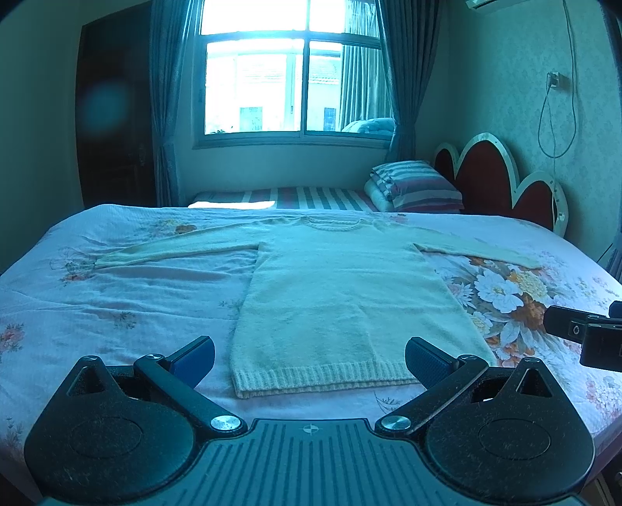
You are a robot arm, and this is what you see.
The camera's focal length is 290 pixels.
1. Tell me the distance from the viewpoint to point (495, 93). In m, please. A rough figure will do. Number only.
1.4
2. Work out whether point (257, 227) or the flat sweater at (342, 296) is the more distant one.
point (257, 227)
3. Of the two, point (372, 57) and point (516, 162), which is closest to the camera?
point (516, 162)
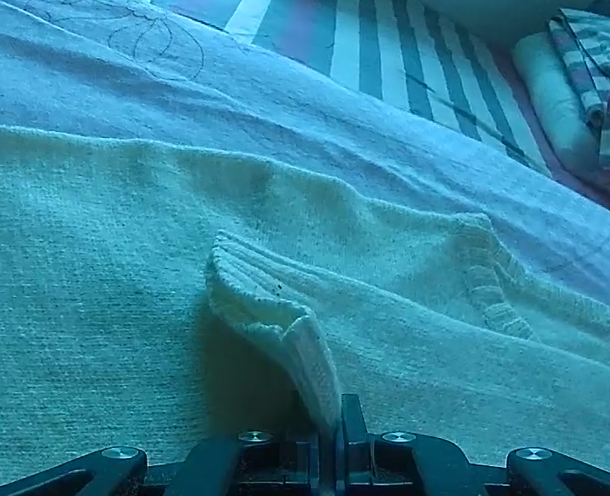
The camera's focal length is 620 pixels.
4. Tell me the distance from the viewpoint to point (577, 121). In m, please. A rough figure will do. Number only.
1.3
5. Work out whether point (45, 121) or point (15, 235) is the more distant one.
point (45, 121)
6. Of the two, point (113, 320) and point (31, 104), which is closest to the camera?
point (113, 320)
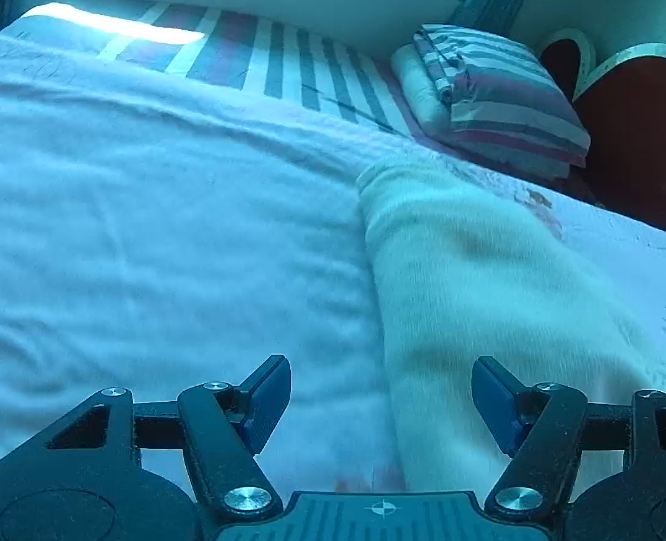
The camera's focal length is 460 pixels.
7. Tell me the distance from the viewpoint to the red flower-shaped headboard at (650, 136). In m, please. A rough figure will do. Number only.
1.2
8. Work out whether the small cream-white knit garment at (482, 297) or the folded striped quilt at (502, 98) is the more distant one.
folded striped quilt
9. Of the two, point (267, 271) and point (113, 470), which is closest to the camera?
point (113, 470)
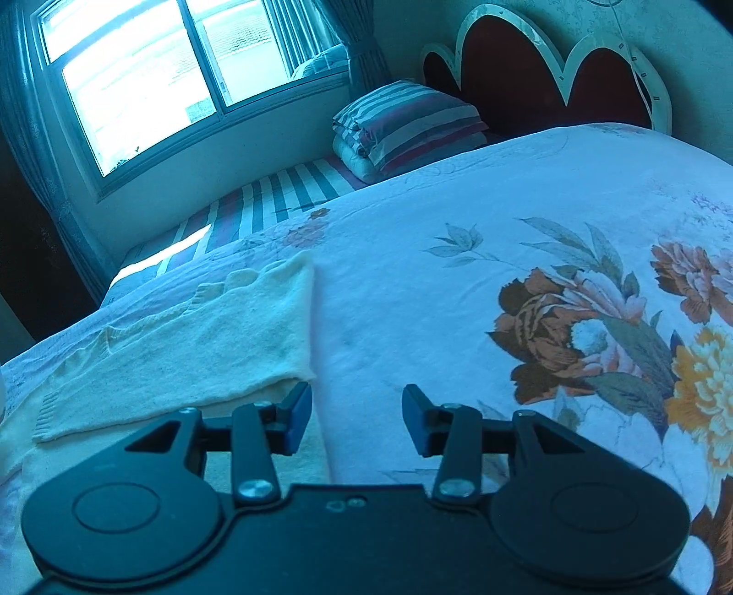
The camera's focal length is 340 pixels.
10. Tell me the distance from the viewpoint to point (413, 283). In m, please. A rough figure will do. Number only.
0.3
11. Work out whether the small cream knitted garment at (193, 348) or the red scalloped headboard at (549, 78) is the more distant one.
red scalloped headboard
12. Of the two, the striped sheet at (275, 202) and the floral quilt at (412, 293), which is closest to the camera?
floral quilt
